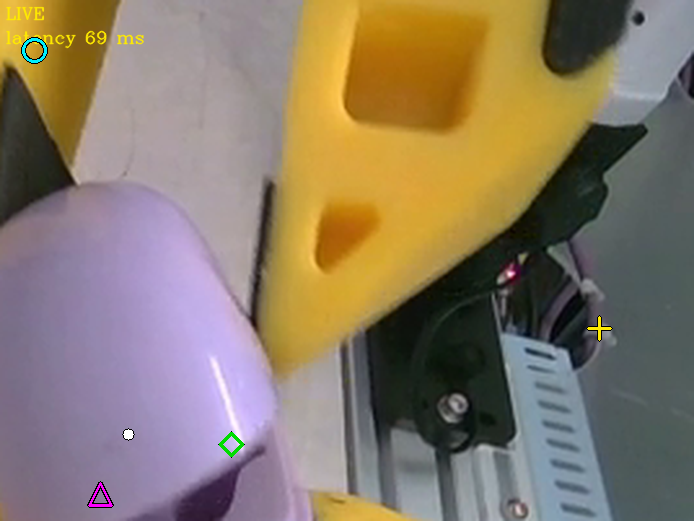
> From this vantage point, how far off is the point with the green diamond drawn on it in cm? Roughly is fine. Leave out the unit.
6
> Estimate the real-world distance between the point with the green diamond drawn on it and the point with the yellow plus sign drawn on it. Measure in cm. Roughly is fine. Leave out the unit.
54
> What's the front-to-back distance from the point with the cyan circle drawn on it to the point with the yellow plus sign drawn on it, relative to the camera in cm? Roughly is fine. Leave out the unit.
49
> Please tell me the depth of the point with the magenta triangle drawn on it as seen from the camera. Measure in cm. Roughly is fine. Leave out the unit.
6
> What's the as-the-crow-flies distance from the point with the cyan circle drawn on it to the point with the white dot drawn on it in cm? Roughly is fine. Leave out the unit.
4
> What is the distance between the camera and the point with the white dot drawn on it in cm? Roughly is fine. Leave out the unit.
6
